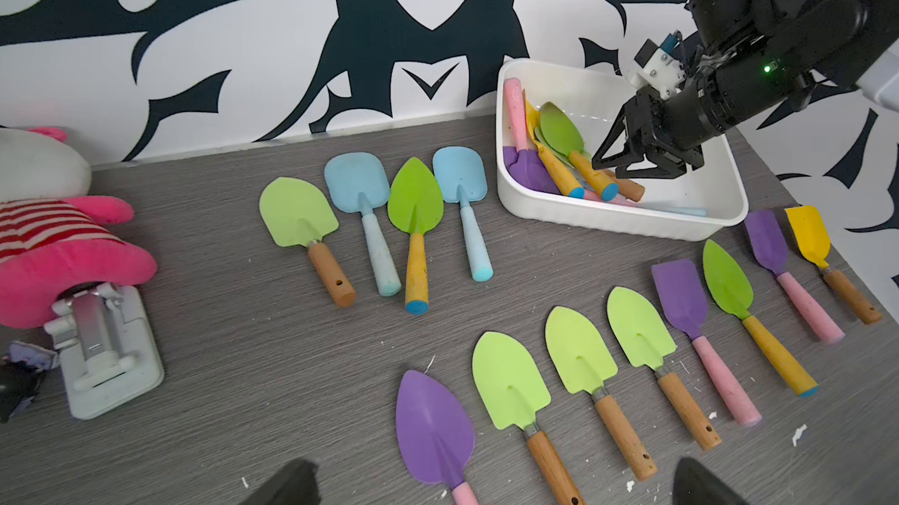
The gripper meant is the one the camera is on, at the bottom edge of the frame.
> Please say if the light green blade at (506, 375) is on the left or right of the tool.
I'm going with right.
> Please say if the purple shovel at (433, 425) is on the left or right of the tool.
I'm going with left.
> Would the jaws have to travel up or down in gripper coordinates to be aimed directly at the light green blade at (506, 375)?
Go down.
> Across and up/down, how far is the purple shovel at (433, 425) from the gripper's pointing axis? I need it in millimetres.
Move 52 mm left and 200 mm down.
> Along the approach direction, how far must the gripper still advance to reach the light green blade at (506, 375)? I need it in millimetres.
254 mm more.
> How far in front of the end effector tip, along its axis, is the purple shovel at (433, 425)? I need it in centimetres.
About 19.9 cm along the axis.
